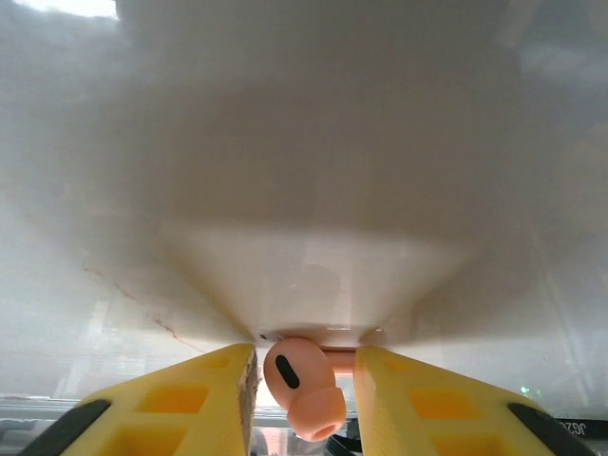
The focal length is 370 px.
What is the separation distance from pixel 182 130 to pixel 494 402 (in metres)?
0.07

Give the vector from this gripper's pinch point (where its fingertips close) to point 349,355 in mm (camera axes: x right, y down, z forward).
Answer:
(10, -1, 0)

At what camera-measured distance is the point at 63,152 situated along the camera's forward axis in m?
0.04

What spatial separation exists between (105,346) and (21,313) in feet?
0.08

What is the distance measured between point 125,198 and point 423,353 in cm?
8.3

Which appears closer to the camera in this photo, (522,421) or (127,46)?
(127,46)

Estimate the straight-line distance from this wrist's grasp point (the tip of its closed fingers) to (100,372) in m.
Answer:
0.08

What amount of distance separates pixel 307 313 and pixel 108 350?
0.06 meters

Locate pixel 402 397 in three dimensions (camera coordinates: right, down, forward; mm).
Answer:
(18, 30, 65)

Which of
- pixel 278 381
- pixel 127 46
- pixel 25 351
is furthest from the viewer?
pixel 25 351

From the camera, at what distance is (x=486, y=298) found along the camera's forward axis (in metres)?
0.07

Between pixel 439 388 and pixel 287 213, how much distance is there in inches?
1.87

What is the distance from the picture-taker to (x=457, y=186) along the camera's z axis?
4.3 centimetres

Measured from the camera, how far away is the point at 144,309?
76 millimetres

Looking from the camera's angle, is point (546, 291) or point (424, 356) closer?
point (546, 291)

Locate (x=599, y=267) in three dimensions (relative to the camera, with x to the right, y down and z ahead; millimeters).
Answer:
(47, 6, 58)

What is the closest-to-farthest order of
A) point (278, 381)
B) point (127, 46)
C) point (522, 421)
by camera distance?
1. point (127, 46)
2. point (522, 421)
3. point (278, 381)

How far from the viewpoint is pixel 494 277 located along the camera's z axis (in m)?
0.06

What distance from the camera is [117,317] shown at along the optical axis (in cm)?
8.1

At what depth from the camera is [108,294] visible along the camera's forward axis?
7.0 centimetres

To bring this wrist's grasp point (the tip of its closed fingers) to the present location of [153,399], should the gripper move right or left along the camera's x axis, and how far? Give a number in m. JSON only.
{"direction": "left", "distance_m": 0.028}

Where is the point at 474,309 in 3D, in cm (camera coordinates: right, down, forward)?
(3.4, 1.6, 7.2)

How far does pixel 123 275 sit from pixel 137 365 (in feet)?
0.22

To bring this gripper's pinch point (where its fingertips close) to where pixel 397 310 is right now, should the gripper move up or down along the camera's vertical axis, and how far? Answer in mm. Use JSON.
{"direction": "up", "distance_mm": 18}

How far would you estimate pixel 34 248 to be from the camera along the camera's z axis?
0.06 meters

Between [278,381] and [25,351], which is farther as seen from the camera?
[25,351]

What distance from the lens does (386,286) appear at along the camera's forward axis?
6.5 cm
